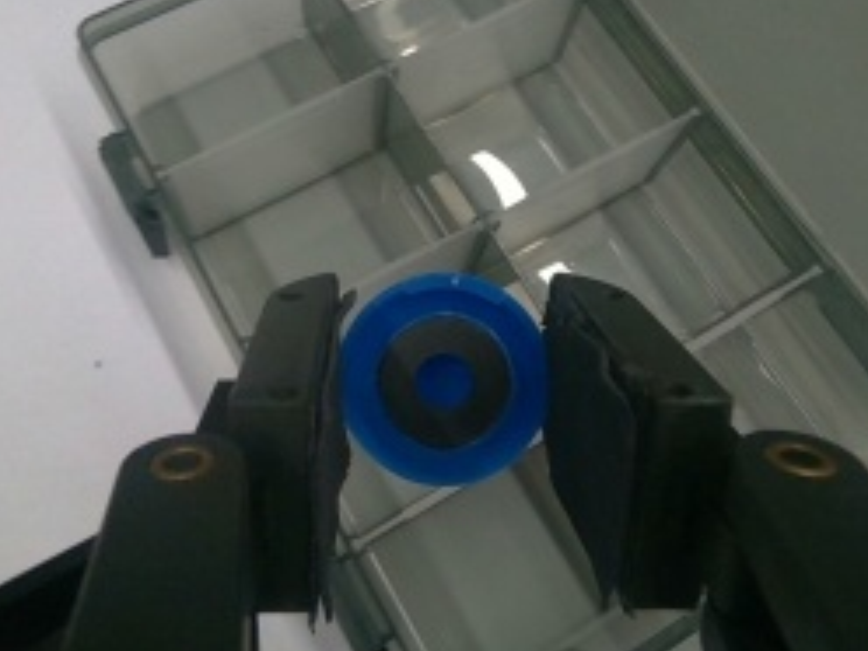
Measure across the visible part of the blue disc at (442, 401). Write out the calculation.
Physical size ≈ 2.5 cm
Opposite edges: (442, 274), (442, 484)
Size in the image = 484 - 274 = 210 px
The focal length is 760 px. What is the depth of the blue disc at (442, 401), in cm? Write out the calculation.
Distance from the camera = focal length · physical size / size in the image = 760 · 2.5 / 210 = 9.0 cm
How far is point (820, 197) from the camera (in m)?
0.221
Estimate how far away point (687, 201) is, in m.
0.225
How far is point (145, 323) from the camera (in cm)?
21.3
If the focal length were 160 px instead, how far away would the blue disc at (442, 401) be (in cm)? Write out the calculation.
Distance from the camera = focal length · physical size / size in the image = 160 · 2.5 / 210 = 1.9 cm
